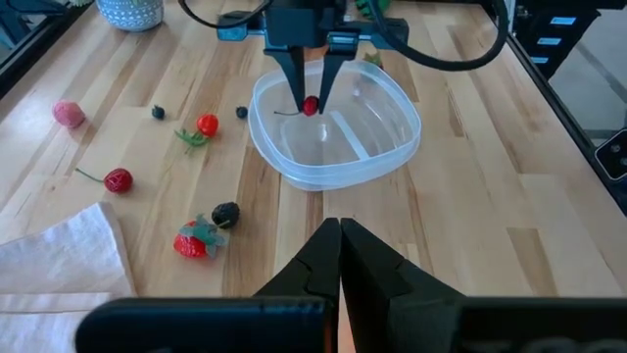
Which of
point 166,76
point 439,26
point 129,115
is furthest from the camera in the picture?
point 439,26

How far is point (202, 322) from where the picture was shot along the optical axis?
3.5cm

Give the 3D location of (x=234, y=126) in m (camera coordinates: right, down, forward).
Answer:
(-0.100, -0.065, 0.388)

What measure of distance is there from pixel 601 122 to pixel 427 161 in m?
2.142

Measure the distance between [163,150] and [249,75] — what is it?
6.64 inches

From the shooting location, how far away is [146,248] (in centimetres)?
28.7

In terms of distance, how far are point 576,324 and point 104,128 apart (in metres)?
0.450

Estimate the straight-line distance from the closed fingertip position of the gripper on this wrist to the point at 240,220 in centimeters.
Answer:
21.7

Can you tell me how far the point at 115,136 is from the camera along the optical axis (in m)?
0.369

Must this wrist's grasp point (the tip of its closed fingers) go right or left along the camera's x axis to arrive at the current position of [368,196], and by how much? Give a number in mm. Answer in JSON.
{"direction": "right", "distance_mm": 45}

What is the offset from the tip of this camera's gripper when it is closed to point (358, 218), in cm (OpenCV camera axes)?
(3.1, 1.9, 20.6)

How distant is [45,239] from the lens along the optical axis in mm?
279

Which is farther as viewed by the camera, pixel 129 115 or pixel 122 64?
pixel 122 64

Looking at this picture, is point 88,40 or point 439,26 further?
point 439,26

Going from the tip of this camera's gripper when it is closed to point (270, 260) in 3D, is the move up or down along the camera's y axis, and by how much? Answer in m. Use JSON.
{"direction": "down", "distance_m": 0.053}

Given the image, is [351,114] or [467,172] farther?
[351,114]

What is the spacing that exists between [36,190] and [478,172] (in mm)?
471

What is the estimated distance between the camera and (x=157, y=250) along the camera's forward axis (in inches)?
11.25

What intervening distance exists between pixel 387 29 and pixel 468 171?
0.631 feet

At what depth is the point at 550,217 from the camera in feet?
1.065

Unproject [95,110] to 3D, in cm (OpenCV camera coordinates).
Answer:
(-27.8, -8.7, 39.6)

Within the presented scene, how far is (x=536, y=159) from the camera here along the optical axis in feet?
1.226

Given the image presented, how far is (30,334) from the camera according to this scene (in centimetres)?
23.4

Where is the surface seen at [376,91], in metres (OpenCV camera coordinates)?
(0.069, -0.100, 0.361)

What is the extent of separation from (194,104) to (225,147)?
0.092 metres

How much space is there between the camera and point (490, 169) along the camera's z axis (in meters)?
0.362

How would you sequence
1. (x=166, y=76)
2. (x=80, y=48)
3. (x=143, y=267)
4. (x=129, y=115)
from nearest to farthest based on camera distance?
1. (x=143, y=267)
2. (x=129, y=115)
3. (x=166, y=76)
4. (x=80, y=48)
